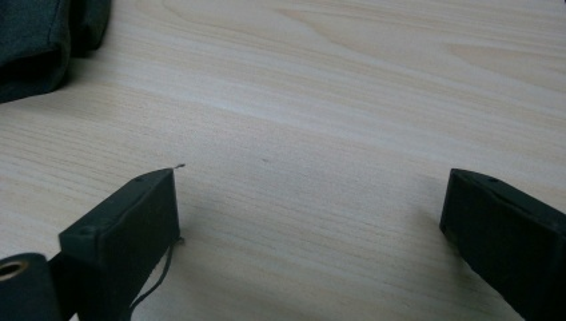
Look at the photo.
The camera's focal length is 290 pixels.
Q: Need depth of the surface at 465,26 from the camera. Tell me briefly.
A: 15.6 centimetres, roughly.
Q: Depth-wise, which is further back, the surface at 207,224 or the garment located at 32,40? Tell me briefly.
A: The garment located at 32,40 lies farther out.
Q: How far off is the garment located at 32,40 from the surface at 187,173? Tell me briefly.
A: Around 9.9 centimetres, point to point.
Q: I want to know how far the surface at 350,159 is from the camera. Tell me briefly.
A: I'd estimate 12.3 centimetres.
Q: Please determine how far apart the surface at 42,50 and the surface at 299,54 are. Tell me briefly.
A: Roughly 12.1 centimetres in a straight line.
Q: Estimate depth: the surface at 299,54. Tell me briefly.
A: The camera is 15.1 centimetres from the surface at 299,54.
